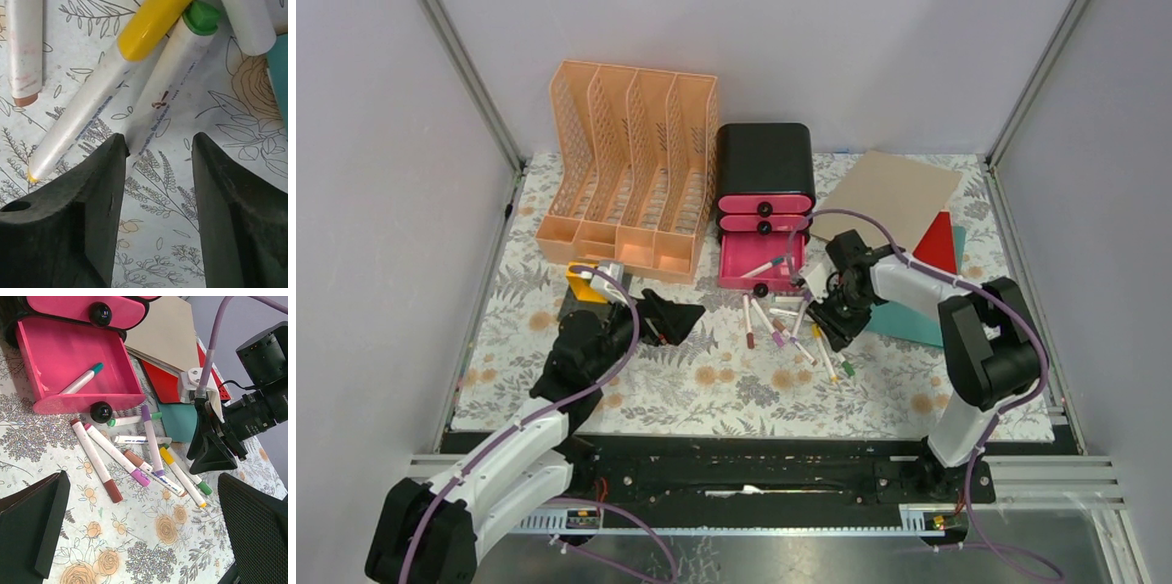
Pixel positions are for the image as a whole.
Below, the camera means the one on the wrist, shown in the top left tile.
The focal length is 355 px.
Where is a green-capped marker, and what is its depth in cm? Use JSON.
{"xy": [170, 71], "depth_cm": 12.4}
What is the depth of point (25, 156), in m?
0.181
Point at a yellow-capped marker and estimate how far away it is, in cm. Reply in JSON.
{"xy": [154, 16], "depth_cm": 11.4}
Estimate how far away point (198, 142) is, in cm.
12.7
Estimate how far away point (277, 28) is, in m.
0.121
